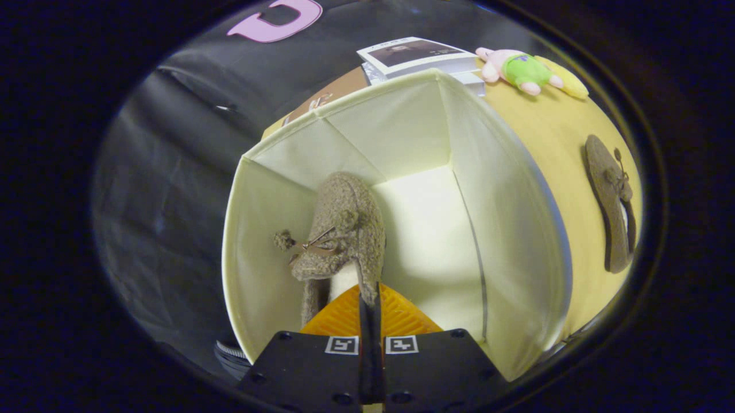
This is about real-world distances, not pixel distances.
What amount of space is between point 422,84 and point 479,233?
6.75 inches

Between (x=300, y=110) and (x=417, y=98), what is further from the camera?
(x=300, y=110)

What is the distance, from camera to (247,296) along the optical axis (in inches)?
4.76

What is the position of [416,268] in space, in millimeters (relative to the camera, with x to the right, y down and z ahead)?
(51, 72, 206)

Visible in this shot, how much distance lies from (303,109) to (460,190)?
0.422m

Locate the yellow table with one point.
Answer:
(563, 137)

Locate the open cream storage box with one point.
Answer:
(505, 229)

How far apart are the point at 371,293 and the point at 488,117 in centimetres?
14.2

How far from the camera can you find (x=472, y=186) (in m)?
0.161

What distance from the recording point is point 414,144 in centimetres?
17.9

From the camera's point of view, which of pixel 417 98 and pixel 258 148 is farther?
pixel 258 148

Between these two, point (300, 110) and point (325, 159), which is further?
point (300, 110)

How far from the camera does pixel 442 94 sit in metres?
0.110

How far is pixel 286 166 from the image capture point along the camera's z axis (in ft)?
0.606

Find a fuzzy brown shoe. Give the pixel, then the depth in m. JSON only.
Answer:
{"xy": [343, 235], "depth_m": 0.138}

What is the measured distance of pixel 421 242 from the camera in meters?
0.215

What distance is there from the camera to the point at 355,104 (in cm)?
11.9

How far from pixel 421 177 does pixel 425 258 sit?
0.397 feet

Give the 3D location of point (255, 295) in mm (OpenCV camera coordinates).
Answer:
(-104, 84, 129)

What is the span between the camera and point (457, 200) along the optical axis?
0.701 feet
